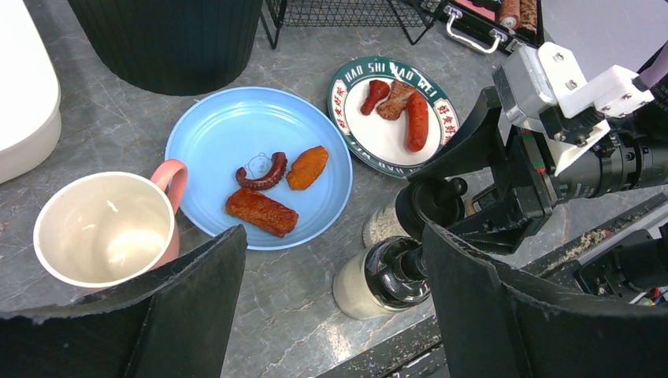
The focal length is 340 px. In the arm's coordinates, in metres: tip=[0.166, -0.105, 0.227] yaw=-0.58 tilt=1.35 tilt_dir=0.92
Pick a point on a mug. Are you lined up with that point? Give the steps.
Mug: pixel (105, 232)
Spot straight below the gripper: (271, 304)
Error right in the image ≈ -0.147 m
Error up in the image ≈ 0.044 m
Image right, in the arm's axes = (cos(yaw), sin(yaw)) = (cos(-0.58), sin(-0.58)) = (0.836, -0.548)
Image up, in the arm's axes = (-sin(yaw), cos(yaw)) = (0.548, 0.836)
Move = error right * image right + error up * image up = -0.147 * (0.836, -0.548) + 0.044 * (0.548, 0.836) = (-0.099, 0.117) m
New position = tip + move = (0.166, -0.105) + (-0.099, 0.117) = (0.067, 0.012) m
Distance to move = sqrt((-0.099)^2 + 0.117^2) = 0.153 m
Lined up (within 0.02 m)? 0.153 >= 0.02, so no
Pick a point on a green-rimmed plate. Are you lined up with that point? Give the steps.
Green-rimmed plate: pixel (372, 133)
Spot straight below the gripper: (271, 304)
Error right in the image ≈ 0.114 m
Error up in the image ≈ 0.223 m
Image right, in the arm's axes = (cos(yaw), sin(yaw)) = (cos(-0.58), sin(-0.58)) = (0.836, -0.548)
Image up, in the arm's axes = (-sin(yaw), cos(yaw)) = (0.548, 0.836)
Move = error right * image right + error up * image up = 0.114 * (0.836, -0.548) + 0.223 * (0.548, 0.836) = (0.218, 0.124) m
New position = tip + move = (0.166, -0.105) + (0.218, 0.124) = (0.384, 0.019) m
Distance to move = sqrt(0.218^2 + 0.124^2) = 0.251 m
Lined up (within 0.02 m)? 0.251 >= 0.02, so no
